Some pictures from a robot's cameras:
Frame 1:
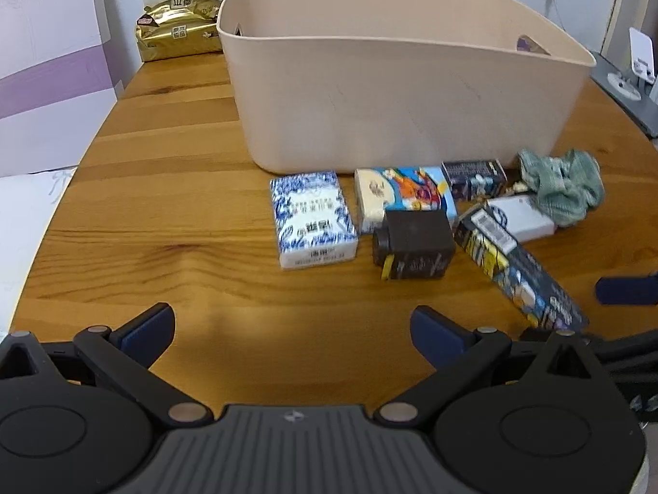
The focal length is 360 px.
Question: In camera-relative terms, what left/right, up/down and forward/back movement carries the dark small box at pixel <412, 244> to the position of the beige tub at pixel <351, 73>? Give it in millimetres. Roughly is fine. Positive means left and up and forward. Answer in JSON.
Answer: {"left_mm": 34, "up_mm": 99, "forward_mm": -1}

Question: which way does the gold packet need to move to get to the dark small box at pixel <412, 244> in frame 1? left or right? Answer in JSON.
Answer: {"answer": "right"}

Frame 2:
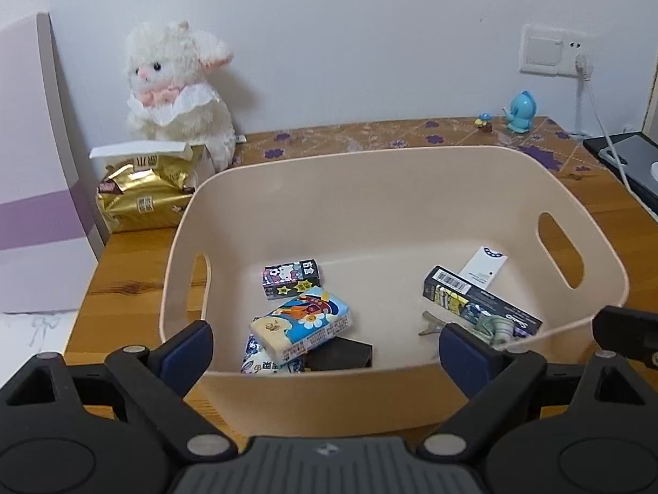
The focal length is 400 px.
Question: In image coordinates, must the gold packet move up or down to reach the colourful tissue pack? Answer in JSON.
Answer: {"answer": "down"}

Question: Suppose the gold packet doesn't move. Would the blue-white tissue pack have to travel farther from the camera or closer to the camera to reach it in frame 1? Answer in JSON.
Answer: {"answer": "farther"}

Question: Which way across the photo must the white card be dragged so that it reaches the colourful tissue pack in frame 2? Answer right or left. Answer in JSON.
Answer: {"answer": "left"}

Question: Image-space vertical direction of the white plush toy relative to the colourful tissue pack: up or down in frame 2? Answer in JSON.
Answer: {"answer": "up"}

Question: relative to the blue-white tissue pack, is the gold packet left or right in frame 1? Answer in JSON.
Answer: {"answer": "left"}

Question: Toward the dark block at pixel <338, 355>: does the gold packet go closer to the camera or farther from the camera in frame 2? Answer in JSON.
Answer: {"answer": "closer"}

